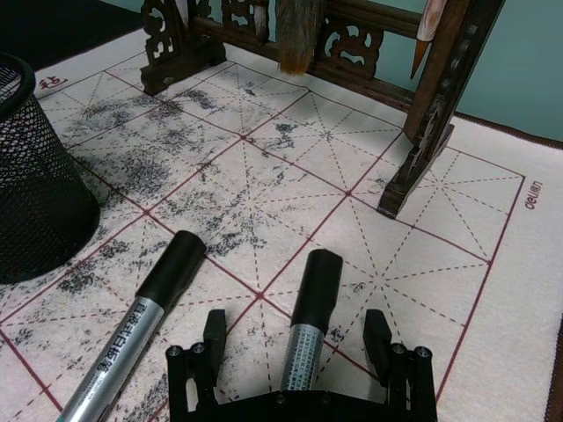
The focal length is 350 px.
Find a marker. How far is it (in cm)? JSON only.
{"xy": [177, 267], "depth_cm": 19.1}
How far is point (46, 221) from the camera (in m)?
0.19
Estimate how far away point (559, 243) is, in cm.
22.2
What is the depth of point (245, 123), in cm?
30.5
